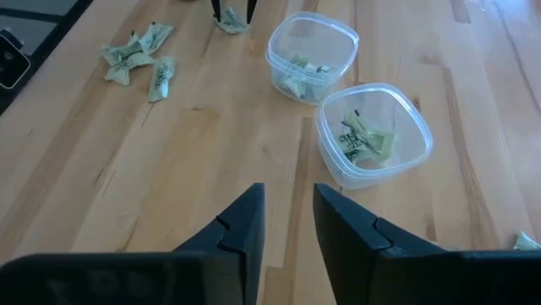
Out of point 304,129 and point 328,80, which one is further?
point 304,129

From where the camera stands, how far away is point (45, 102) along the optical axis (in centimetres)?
30.0

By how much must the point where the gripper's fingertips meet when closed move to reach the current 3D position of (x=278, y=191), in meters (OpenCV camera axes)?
(-0.001, 0.018, 0.150)

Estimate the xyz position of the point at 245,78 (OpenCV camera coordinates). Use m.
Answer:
(-0.027, -0.086, 0.325)

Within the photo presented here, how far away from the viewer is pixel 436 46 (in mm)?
363

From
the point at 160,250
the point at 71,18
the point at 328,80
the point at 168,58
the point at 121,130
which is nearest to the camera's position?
the point at 160,250

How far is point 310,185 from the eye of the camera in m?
0.26

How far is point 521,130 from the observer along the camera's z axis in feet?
0.98

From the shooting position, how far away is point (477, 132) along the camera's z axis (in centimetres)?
29.7

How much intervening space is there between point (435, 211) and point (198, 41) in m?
0.33

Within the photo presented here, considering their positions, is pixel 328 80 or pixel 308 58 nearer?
pixel 328 80

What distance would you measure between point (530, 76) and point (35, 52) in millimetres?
610

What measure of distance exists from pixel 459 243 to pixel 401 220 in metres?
0.05

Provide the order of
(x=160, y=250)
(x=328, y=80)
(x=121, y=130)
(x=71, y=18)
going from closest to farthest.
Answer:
(x=160, y=250), (x=328, y=80), (x=121, y=130), (x=71, y=18)

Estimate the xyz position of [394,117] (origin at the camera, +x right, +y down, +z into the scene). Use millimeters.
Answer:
(121, -33, 264)

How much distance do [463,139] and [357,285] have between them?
29.4 cm

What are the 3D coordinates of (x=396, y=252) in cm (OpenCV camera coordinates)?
(2.7, 2.1, 5.9)

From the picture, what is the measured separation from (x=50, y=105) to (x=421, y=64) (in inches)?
17.23

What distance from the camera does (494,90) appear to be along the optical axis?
0.33m

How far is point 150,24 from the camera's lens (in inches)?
14.16

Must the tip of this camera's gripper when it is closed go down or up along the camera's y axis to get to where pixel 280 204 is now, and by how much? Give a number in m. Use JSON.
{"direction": "down", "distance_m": 0.029}

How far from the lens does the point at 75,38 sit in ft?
1.15

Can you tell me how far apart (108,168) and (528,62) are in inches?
20.24

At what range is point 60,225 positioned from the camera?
0.777 ft

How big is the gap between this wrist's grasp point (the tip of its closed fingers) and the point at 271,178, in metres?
0.16

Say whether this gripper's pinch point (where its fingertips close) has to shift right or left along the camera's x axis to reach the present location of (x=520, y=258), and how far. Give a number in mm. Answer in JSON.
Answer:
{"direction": "right", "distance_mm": 22}
